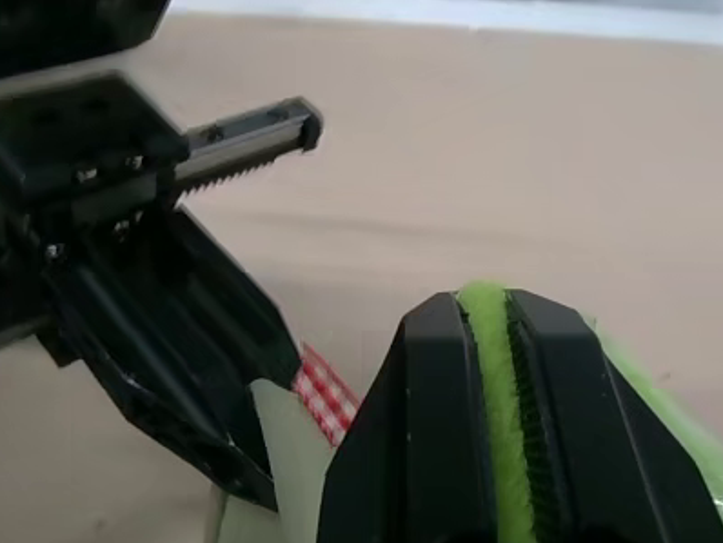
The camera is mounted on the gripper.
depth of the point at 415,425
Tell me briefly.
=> Maybe 66 millimeters.
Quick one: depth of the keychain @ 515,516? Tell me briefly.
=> It's about 64 millimeters away.
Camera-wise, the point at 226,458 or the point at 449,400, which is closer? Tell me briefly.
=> The point at 449,400 is nearer the lens.
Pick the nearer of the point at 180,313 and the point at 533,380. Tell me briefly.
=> The point at 533,380 is closer to the camera.
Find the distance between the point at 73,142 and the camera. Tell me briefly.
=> 157 millimeters.
